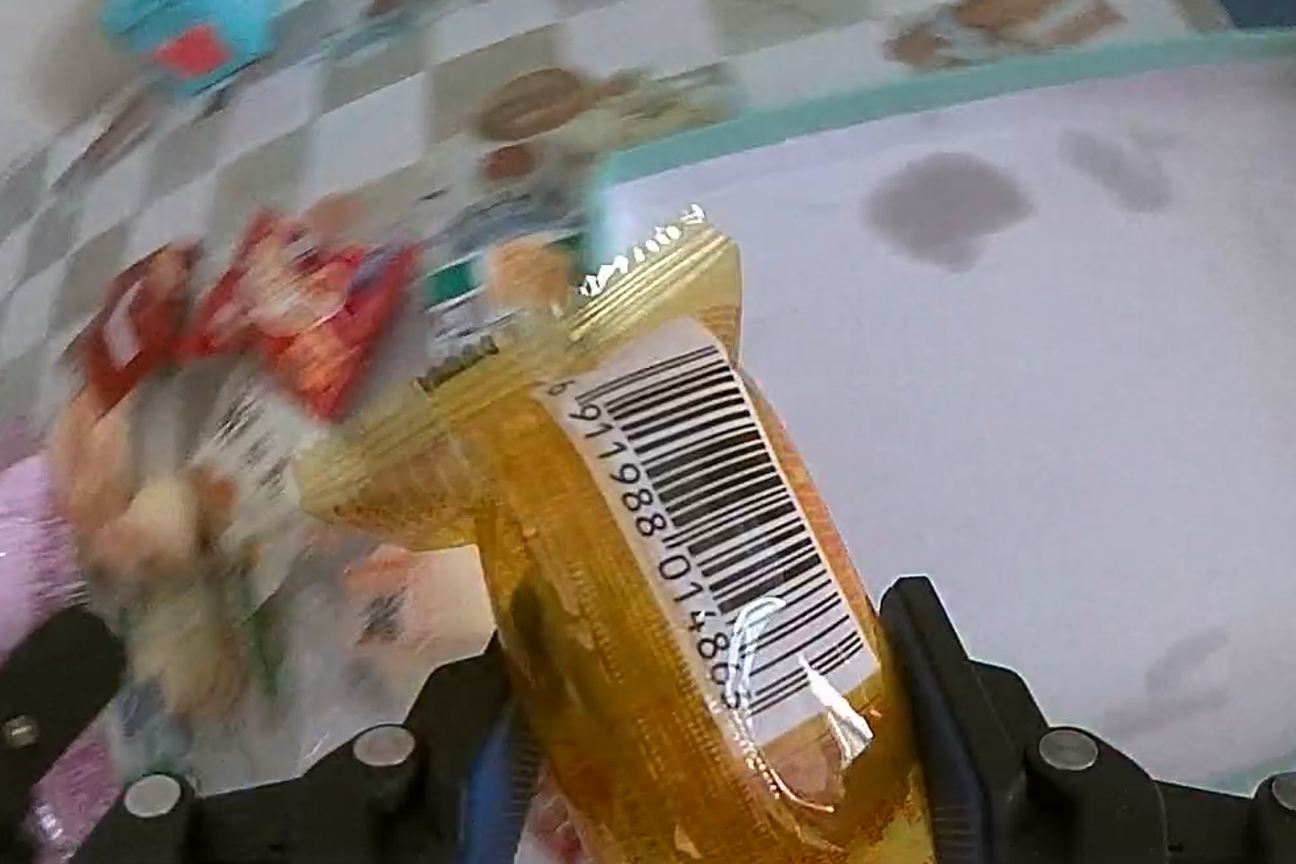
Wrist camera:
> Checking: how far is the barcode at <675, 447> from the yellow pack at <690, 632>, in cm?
2.1
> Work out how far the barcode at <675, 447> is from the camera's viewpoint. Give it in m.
0.092
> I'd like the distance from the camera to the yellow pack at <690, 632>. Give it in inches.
3.3
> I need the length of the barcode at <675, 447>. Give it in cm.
4.7
